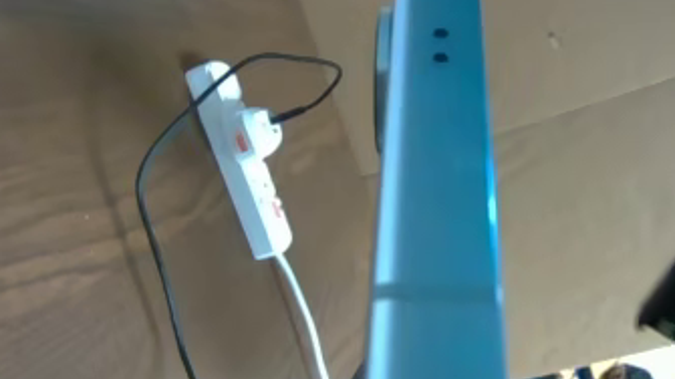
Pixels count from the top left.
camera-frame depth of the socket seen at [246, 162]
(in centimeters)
68.3 centimeters

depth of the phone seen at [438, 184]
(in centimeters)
8.3 centimeters

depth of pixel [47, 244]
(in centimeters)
45.6 centimeters

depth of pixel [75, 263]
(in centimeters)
47.5 centimeters

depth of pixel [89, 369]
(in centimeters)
45.7 centimeters

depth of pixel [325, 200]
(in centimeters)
93.0 centimeters

